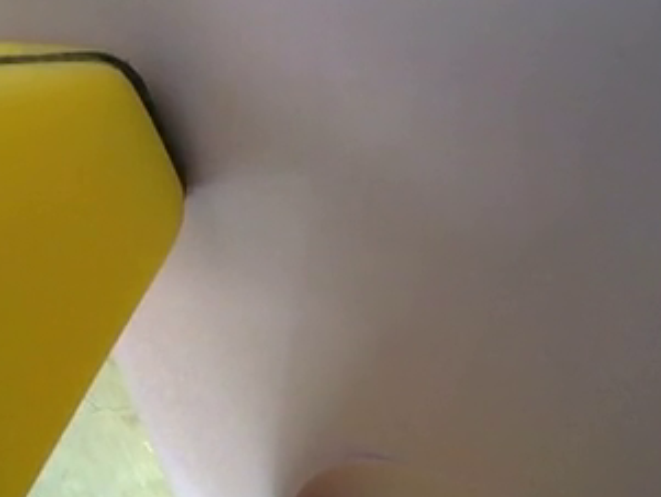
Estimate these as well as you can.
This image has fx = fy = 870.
From where the picture was taken, the point at <255, 115> is about 6.6 centimeters away.
From the viewpoint of this photo, the point at <214, 104> is 6.9 centimeters away.
Between the point at <187, 53> and the point at <47, 476>, the one closer to the camera is the point at <187, 53>.
